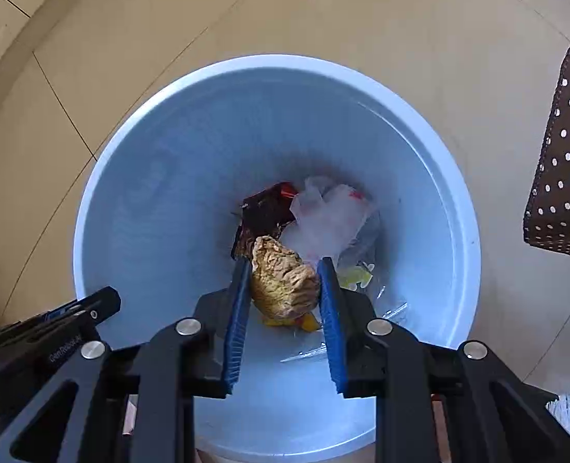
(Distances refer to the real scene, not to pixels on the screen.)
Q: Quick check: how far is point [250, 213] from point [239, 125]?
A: approximately 14.9 centimeters
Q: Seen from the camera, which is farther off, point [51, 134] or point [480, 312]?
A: point [51, 134]
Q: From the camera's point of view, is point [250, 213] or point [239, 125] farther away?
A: point [250, 213]
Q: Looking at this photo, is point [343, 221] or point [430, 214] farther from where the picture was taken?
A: point [343, 221]
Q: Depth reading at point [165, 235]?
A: approximately 27.2 centimeters
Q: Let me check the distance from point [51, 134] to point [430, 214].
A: approximately 69.3 centimeters
